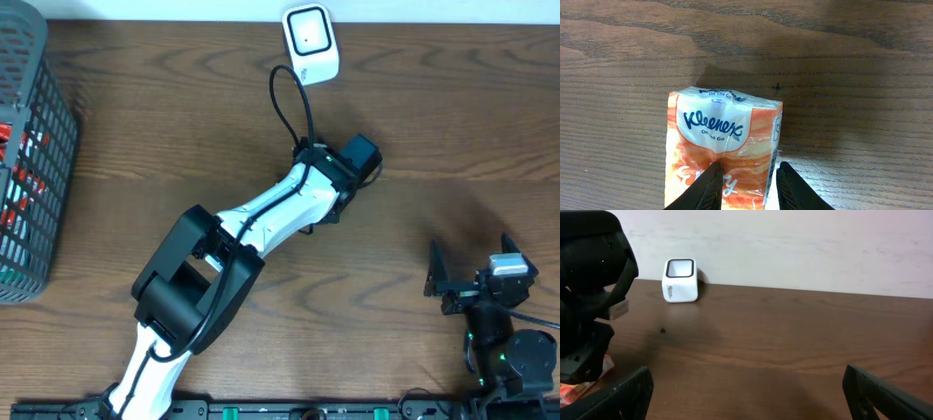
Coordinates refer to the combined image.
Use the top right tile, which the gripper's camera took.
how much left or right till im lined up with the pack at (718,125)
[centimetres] 1.2 to the left
